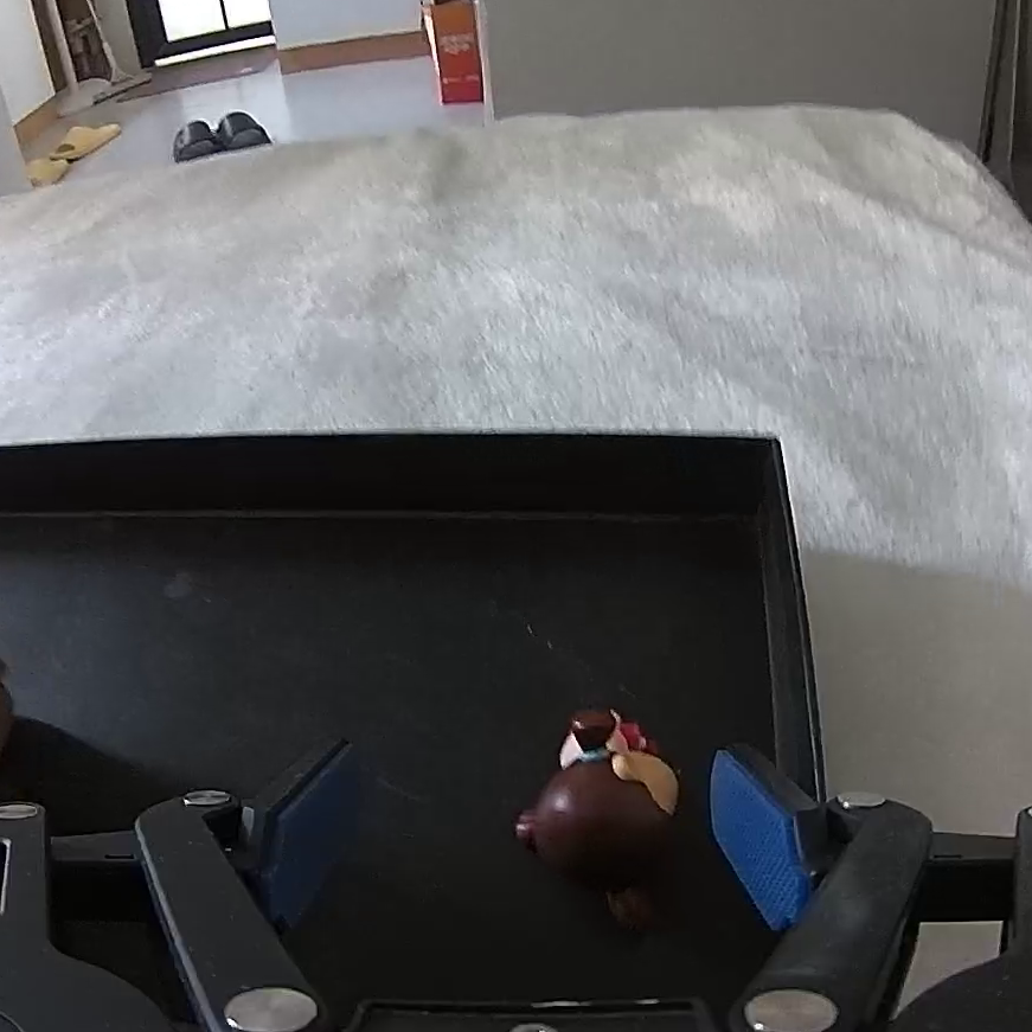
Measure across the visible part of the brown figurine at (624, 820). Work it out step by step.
Actual size: about 3.0 cm
Opposite edges: (549, 780), (668, 844)
Size in the image = sqrt((668 - 549)^2 + (844 - 780)^2) = 135 px
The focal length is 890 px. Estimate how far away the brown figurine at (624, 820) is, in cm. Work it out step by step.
Depth = focal length * actual size / size in the image = 890 * 3.0 / 135 = 19.8 cm
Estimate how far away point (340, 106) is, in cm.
204.6
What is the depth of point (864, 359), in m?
0.344
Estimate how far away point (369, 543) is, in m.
0.279
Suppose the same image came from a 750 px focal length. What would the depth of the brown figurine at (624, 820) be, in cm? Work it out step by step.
Depth = focal length * actual size / size in the image = 750 * 3.0 / 135 = 16.7 cm
